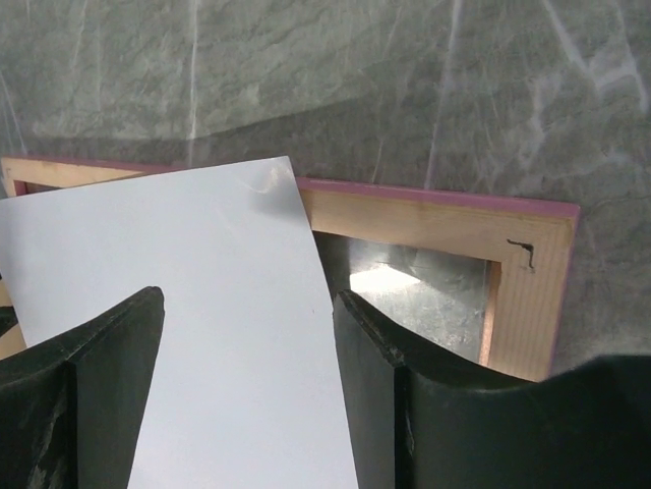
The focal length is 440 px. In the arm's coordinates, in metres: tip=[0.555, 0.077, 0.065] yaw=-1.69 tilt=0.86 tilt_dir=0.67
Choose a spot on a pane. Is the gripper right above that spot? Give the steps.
Pane: at (423, 285)
Where the gripper would land: (306, 269)
Gap right in the picture ≈ 0.041 m
Gap up in the picture ≈ -0.001 m
Picture right, in the arm's axes = (cos(yaw), sin(yaw)) = (cos(-1.69), sin(-1.69)) = (-0.119, -0.993)
Picture up, in the arm's axes = (-sin(yaw), cos(yaw)) = (0.993, -0.119)
Move = gap right * picture right + gap up * picture up = 0.041 * (-0.119, -0.993) + (-0.001) * (0.993, -0.119) = (-0.006, -0.041) m
New position = tip + move = (0.555, 0.077) + (-0.006, -0.041) = (0.549, 0.036) m
Length of the move = sqrt((-0.006)^2 + (-0.041)^2) = 0.041 m
Lined up (within 0.02 m)? 0.041 >= 0.02, so no
